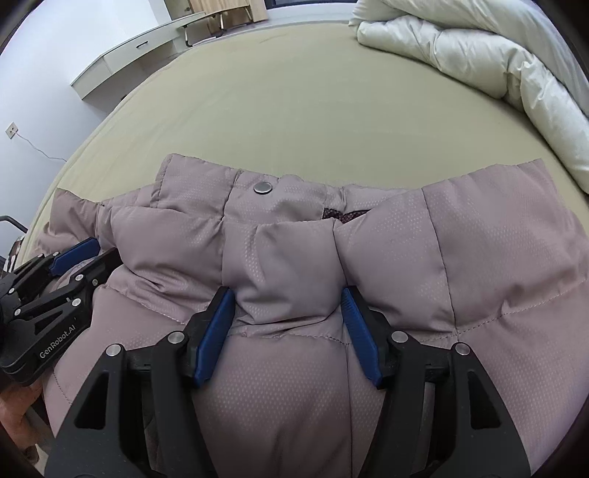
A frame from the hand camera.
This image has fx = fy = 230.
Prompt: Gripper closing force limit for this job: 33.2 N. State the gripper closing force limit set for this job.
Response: 33.2 N

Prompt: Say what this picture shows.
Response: Black grippers with blue pads hold a greyish-mauve padded garment over a pale green surface.

Prompt: What is the direct line distance between the pink jacket at (294,257) and the point at (294,201)?
Response: About 43mm

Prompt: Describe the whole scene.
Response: A quilted mauve garment is bunched up in the foreground, with black and blue gripper jaws pressing into it. Behind it is a broad pale green surface with a puffy white cover at the upper right. A white wall with a socket and a white wall-side desk or shelf are at the upper left.

Prompt: From where this photo was taken, how far away is the point at (306,311)?
Response: About 114mm

Prompt: what is distance of the pink jacket at (294,257) to the camera
Response: About 119mm

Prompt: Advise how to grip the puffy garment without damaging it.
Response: Pinch the fabric gently, without tearing it.

Prompt: What's the distance from my viewpoint to the point at (204,212)?
Response: About 140mm

